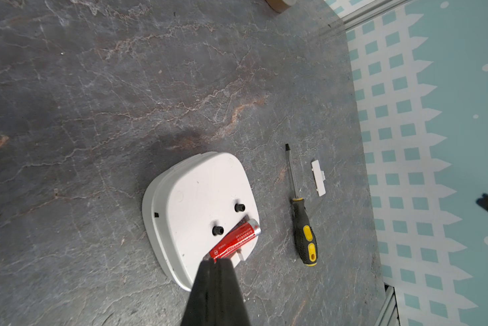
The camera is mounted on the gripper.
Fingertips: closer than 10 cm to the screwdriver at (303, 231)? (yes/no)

No

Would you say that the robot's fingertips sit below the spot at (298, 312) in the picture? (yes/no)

No

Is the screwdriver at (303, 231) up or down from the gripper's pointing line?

Down

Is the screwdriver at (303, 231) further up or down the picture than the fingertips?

Up

